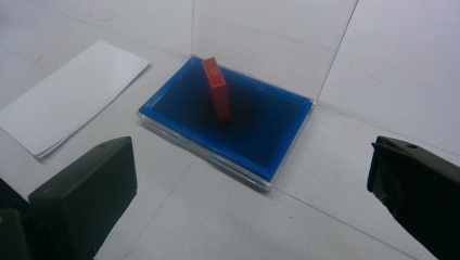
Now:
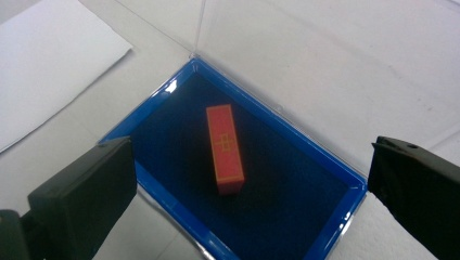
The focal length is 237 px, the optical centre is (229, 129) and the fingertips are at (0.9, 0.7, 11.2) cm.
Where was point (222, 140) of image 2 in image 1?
[212, 71]
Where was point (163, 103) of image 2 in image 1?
[176, 84]
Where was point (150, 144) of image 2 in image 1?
[171, 106]
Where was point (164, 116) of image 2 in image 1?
[178, 90]
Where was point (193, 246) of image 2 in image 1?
[207, 162]
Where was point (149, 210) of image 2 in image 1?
[175, 148]
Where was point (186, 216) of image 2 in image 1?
[200, 137]
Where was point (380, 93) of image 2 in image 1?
[317, 60]
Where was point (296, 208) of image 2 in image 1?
[269, 122]
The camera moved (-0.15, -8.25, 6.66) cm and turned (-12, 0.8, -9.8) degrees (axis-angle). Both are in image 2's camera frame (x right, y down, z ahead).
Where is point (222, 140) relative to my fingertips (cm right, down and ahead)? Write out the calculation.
Same point in image 1: (212, 71)
Lens distortion: small
Corrected for the turn = (212, 71) rotated by (12, -0.8, 9.8) degrees = (223, 12)
Disparity in y = 12 - 140 = -128 px
Pixels from centre = 12 - 129 = -117 px
Depth = (focal length * move down - pixels from centre * move ahead) / disparity = (237 * (-8.25) - (-117) * 6.66) / (-128) = (-1955.25 - (-779.22)) / (-128) = -1176.03 / (-128) = 9.2 cm
Right of the camera = (x - centre x) * depth / focal length = (222 - 229) * 9.2 / 237 = -0.3 cm
Down from the camera = (y - centre y) * depth / focal length = (140 - 129) * 9.2 / 237 = 0.4 cm
Offset = (right, down, depth) - fingertips = (-0.3, 0.4, 9.2) - (0.9, 0.7, 11.2) = (-1.2, -0.3, -2.0) cm
Between the fingers? yes
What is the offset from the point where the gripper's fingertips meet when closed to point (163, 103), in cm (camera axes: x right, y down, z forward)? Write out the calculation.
Same point in image 1: (176, 84)
Lens distortion: small
Corrected for the turn = (176, 84) rotated by (12, -0.8, 9.8) degrees = (182, 20)
Disparity in y = 20 - 103 = -83 px
Pixels from centre = 20 - 129 = -109 px
Depth = (focal length * move down - pixels from centre * move ahead) / disparity = (237 * (-8.25) - (-109) * 6.66) / (-83) = (-1955.25 - (-725.94)) / (-83) = -1229.31 / (-83) = 14.8 cm
Right of the camera = (x - centre x) * depth / focal length = (163 - 229) * 14.8 / 237 = -4.1 cm
Down from the camera = (y - centre y) * depth / focal length = (103 - 129) * 14.8 / 237 = -1.6 cm
Offset = (right, down, depth) - fingertips = (-4.1, -1.6, 14.8) - (0.9, 0.7, 11.2) = (-5.0, -2.3, 3.6) cm
Between the fingers? no
